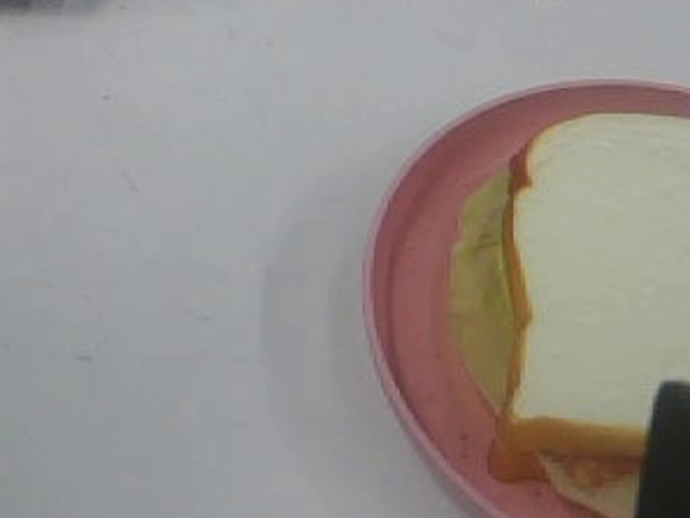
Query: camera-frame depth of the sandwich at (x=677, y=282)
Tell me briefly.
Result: The depth is 15.0 inches.
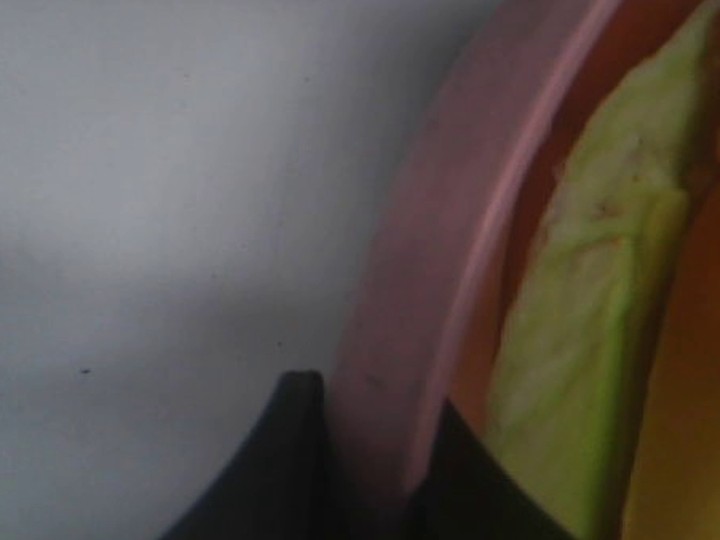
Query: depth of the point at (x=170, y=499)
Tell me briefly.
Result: The depth is 7.7 inches.
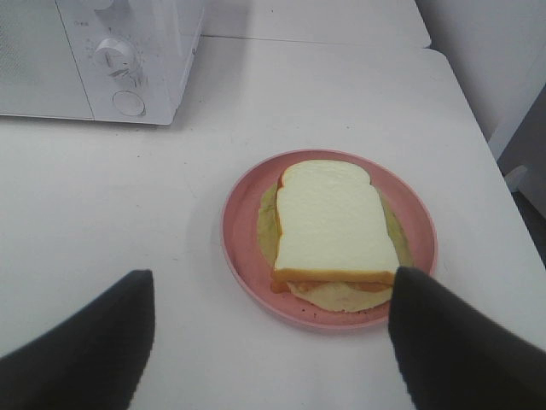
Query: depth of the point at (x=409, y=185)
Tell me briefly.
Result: The depth is 19.6 inches.
